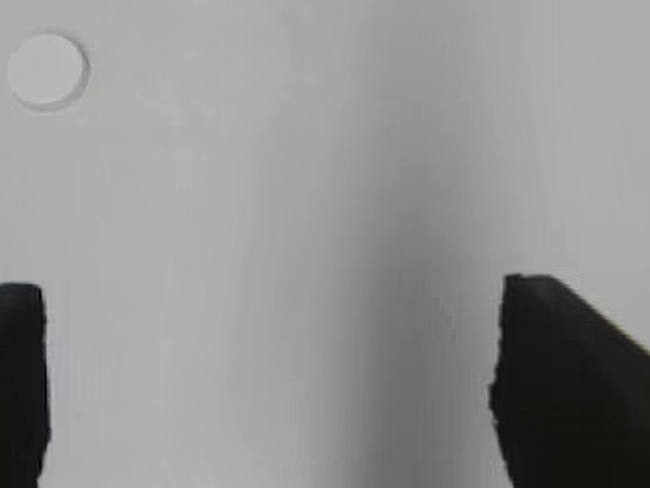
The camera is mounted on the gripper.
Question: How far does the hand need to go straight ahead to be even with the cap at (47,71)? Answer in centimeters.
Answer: 35.2 cm

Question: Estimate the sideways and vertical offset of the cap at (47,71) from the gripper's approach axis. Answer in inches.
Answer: 4.4 in left, 3.2 in down

